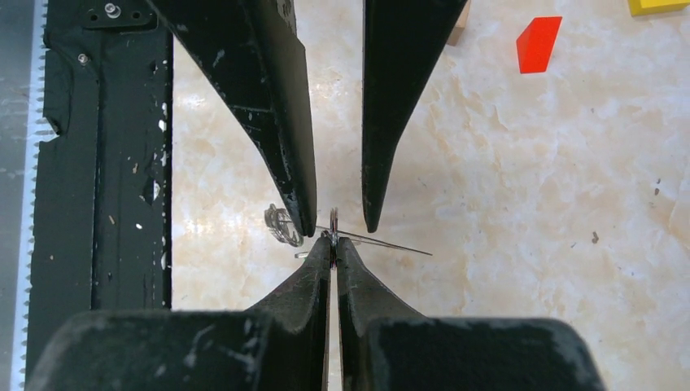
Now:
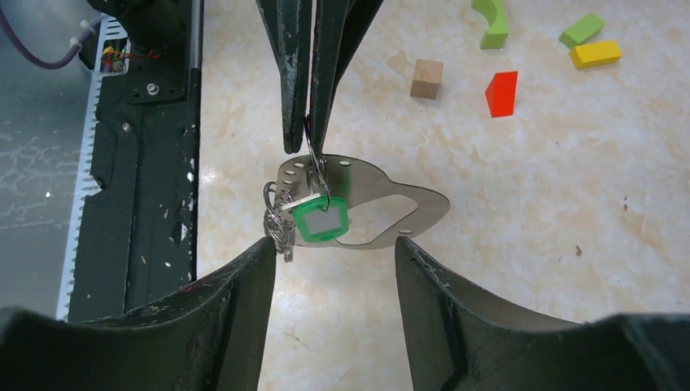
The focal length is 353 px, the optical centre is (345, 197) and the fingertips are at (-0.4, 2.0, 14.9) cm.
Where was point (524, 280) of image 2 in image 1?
[530, 266]
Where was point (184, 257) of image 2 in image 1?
[157, 219]
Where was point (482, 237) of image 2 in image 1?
[491, 216]
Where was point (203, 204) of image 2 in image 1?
[177, 158]
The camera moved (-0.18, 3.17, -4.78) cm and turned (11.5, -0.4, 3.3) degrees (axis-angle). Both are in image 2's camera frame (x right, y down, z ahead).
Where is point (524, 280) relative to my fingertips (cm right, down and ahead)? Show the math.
Match in image 1: (530, 266)
Lens distortion: small
Without the rotation = (530, 266) rotated by (-11.5, 0.4, -3.3) degrees = (550, 332)
Parallax in y = 332 - 280 = 52 px
Pixels from centre = 332 - 197 = 135 px
Depth = (focal length * move down - pixels from centre * move ahead) / parallax = (353 * 3.17 - 135 * (-4.78)) / 52 = (1119.01 - (-645.3)) / 52 = 1764.31 / 52 = 33.9 cm
Right of the camera ~ 17.4 cm
Down from the camera ~ 8.0 cm
Offset = (right, down, depth) - fingertips = (17.4, 8.0, 33.9) - (-0.4, 2.0, 14.9) = (17.8, 6.0, 19.0) cm
Between the fingers? no
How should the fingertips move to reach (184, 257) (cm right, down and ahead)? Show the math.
Match in image 1: (157, 219)
Lens distortion: small
Without the rotation = (157, 219) rotated by (-11.5, 0.4, -3.3) degrees = (157, 303)
Parallax in y = 303 - 257 = 46 px
Pixels from centre = 303 - 197 = 106 px
Depth = (focal length * move down - pixels from centre * move ahead) / parallax = (353 * 3.17 - 106 * (-4.78)) / 46 = (1119.01 - (-506.68)) / 46 = 1625.69 / 46 = 35.3 cm
Right of the camera ~ -16.3 cm
Down from the camera ~ 6.0 cm
Offset = (right, down, depth) - fingertips = (-16.3, 6.0, 35.3) - (-0.4, 2.0, 14.9) = (-15.9, 4.0, 20.4) cm
Between the fingers? no
